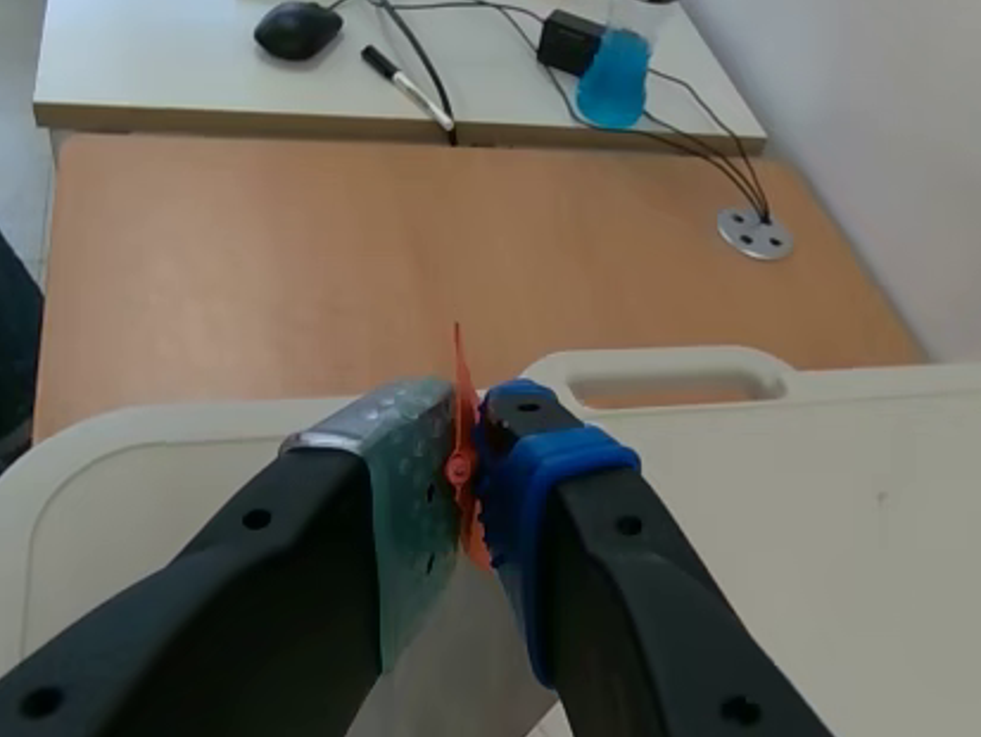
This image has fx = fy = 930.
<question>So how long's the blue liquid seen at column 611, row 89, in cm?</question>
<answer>Looks like 9.0 centimetres.</answer>
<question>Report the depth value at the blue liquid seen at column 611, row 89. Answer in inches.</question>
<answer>35.5 inches, roughly.</answer>
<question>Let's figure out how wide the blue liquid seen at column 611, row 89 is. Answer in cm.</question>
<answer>Approximately 6.0 centimetres.</answer>
